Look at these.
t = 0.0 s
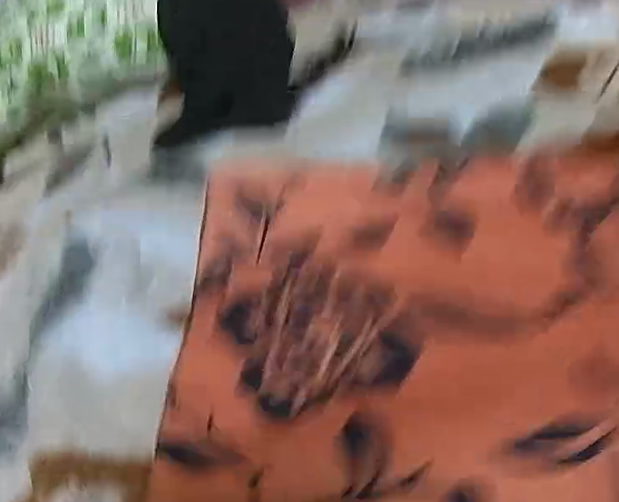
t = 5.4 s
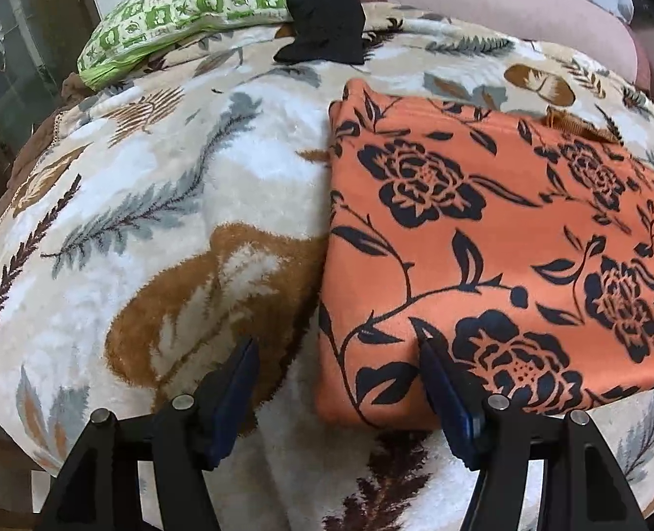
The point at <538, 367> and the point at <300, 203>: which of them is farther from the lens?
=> The point at <300, 203>
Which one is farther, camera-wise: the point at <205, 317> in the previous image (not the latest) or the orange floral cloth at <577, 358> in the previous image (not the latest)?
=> The point at <205, 317> in the previous image (not the latest)
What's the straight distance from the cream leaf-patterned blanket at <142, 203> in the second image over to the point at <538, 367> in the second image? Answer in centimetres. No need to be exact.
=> 28 centimeters
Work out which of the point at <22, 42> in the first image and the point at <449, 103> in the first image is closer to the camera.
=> The point at <449, 103> in the first image
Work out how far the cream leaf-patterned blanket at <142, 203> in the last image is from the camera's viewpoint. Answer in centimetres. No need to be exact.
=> 21 centimeters
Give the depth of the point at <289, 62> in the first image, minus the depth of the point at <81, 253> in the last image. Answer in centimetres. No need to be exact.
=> 29 centimeters
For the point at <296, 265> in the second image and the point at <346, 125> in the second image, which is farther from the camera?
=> The point at <346, 125> in the second image
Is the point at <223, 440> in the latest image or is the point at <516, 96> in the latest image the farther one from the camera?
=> The point at <516, 96> in the latest image
